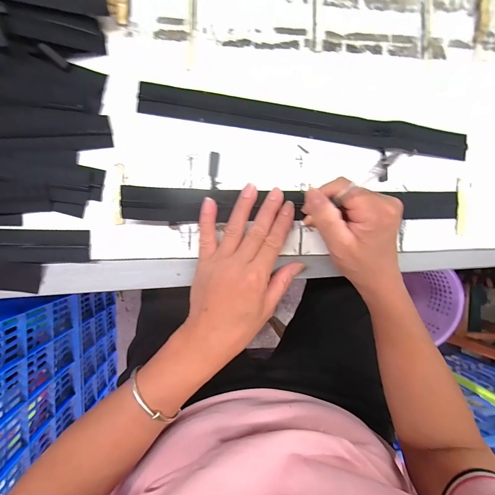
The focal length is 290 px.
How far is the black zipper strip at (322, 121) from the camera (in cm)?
30.5
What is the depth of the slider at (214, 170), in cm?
29.3
